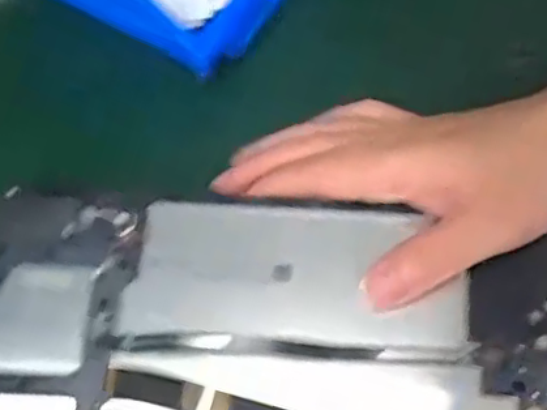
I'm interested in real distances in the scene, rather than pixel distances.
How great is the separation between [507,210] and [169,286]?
0.439 ft

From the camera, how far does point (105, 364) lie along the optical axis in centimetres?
30.2

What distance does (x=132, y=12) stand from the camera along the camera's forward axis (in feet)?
1.294

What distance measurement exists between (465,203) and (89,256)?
0.151m

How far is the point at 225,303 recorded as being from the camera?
0.306 meters

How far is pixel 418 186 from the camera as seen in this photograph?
288 mm

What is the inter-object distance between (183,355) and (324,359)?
5.4 centimetres

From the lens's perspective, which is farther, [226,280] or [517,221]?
[226,280]

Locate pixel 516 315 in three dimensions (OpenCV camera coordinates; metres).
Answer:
(0.094, 0.043, 0.291)

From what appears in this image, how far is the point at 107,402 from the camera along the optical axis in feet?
0.981

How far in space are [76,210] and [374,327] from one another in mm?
130

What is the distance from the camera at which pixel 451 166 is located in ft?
0.927

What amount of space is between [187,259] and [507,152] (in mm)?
131

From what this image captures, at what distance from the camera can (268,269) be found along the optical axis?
0.308m

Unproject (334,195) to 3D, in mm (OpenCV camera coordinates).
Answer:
(25, -4, 310)

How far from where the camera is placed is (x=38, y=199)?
328mm

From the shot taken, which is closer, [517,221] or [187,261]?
[517,221]

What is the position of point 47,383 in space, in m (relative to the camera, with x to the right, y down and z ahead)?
(-0.085, 0.068, 0.304)

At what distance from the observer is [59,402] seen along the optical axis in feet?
0.988
